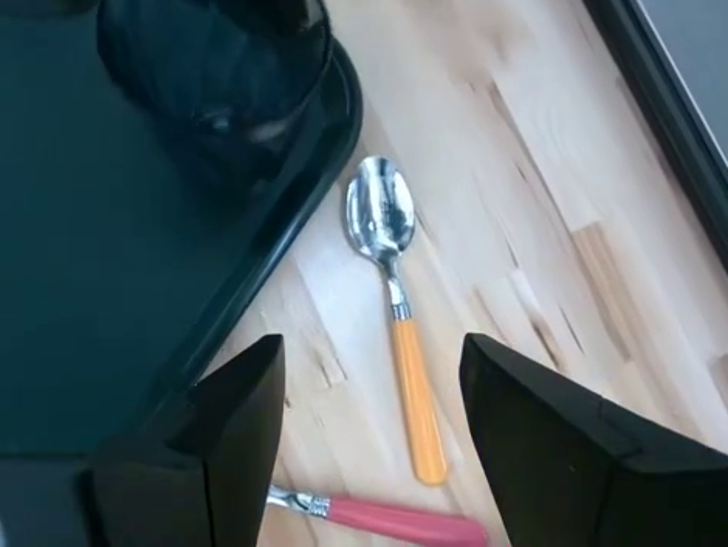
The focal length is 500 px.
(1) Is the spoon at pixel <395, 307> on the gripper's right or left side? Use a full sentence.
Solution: Measured against the claw, the spoon at pixel <395, 307> lies right.
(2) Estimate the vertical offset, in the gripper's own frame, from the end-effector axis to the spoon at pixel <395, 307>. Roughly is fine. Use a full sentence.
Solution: For the arm to point straight at the spoon at pixel <395, 307>, its up/down shift in the gripper's frame is 7 cm down.
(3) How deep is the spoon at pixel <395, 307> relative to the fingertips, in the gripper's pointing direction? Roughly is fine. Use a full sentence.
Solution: In the pointing direction, the distance still to close between the jaws and the spoon at pixel <395, 307> is 18 cm.
